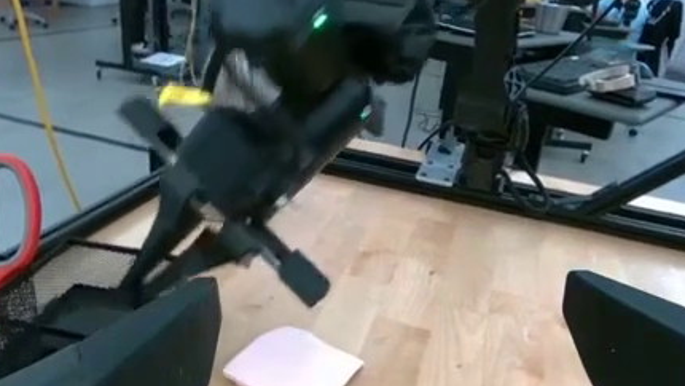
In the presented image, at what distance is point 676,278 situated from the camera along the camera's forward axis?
0.558 metres

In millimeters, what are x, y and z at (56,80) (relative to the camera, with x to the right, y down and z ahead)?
(-2253, -884, 4039)

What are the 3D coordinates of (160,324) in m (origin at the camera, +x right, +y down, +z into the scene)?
(-0.029, 0.021, 0.081)

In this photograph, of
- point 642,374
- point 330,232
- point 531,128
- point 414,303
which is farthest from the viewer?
point 531,128

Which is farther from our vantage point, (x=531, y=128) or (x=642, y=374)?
(x=531, y=128)

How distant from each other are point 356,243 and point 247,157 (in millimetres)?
291

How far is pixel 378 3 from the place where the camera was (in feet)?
1.141

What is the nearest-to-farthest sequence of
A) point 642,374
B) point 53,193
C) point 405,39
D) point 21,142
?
point 642,374 → point 405,39 → point 53,193 → point 21,142

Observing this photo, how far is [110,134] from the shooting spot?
3.126 meters

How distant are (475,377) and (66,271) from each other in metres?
0.330

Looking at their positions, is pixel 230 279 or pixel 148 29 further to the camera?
pixel 148 29

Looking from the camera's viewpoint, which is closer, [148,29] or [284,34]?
[284,34]

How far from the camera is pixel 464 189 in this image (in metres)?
0.682

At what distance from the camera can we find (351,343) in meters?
0.411

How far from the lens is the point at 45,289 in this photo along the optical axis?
15.65 inches

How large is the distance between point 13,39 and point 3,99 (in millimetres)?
2079

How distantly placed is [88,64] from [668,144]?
4718mm

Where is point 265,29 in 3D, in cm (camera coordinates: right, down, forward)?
(-4.1, -8.5, 27.1)

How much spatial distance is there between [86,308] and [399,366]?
9.81 inches

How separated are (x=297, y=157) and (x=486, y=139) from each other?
42.2cm

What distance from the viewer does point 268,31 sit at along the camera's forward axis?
271mm

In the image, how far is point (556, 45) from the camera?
4.324 feet

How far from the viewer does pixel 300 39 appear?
280 mm
